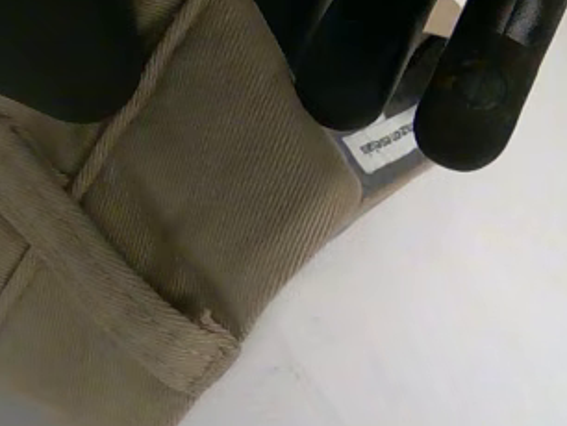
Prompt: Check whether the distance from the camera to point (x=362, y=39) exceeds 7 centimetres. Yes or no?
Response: Yes.

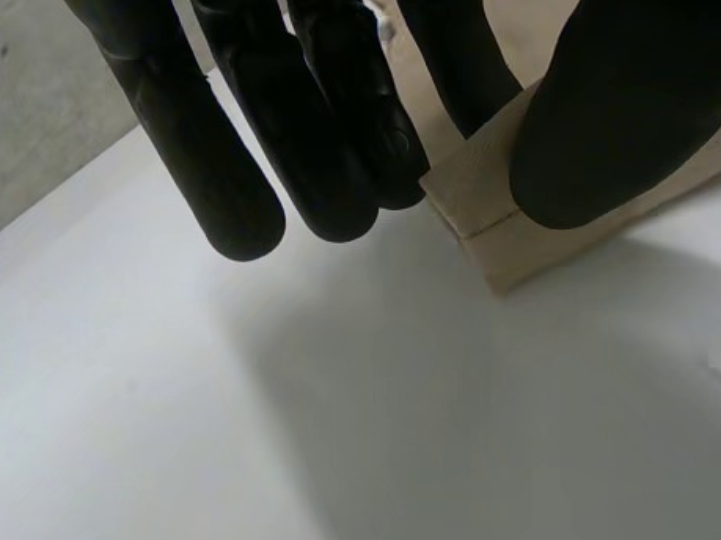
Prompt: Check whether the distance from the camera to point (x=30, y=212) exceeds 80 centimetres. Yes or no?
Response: No.

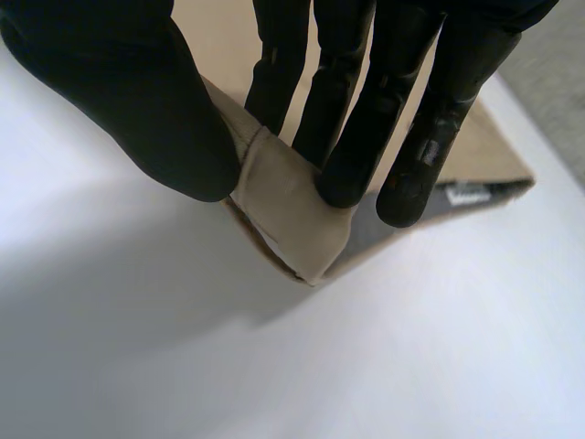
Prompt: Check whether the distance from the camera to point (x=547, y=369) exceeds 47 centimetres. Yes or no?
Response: No.

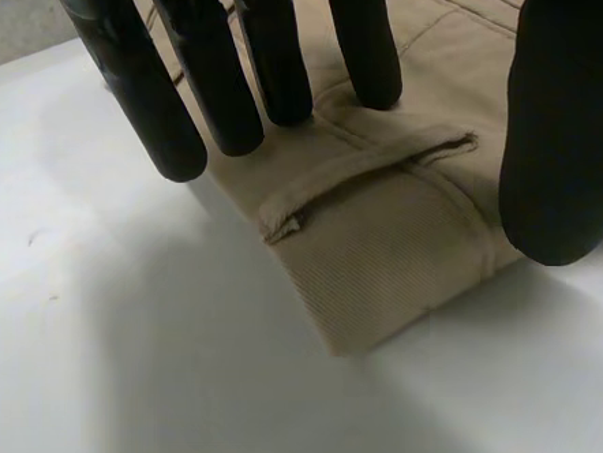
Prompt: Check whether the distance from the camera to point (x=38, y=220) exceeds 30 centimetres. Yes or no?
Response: Yes.

